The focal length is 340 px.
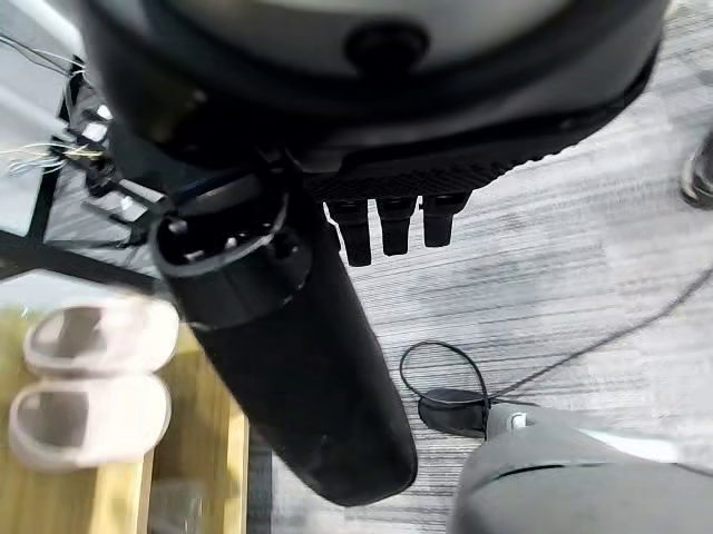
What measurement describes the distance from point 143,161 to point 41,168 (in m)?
1.313

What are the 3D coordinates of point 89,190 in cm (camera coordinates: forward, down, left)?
(94.8, -24.6, 74.7)

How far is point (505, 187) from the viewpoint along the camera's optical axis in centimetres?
61.8

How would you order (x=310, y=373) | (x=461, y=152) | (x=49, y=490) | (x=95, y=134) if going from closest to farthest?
(x=461, y=152)
(x=310, y=373)
(x=49, y=490)
(x=95, y=134)

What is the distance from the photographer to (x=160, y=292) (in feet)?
1.372

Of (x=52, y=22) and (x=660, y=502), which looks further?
(x=52, y=22)

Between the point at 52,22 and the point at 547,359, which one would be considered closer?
the point at 547,359

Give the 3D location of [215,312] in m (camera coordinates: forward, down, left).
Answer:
(0.074, 0.007, 0.031)

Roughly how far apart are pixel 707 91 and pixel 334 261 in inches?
31.03

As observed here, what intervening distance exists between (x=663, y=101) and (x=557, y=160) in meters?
0.183

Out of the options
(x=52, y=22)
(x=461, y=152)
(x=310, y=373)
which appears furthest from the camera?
(x=52, y=22)

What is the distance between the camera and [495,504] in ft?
0.391

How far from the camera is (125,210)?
85.7cm

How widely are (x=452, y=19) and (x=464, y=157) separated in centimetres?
2.5

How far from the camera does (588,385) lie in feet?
1.619

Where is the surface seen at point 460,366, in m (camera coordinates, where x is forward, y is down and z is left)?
(0.564, 0.148, -0.176)

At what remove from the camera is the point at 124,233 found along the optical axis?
87.6cm

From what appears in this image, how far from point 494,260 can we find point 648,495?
522 millimetres

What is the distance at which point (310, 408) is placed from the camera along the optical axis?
0.089m

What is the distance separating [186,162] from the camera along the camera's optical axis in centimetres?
6.4

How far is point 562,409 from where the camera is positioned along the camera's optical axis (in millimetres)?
499

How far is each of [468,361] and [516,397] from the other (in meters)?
0.086
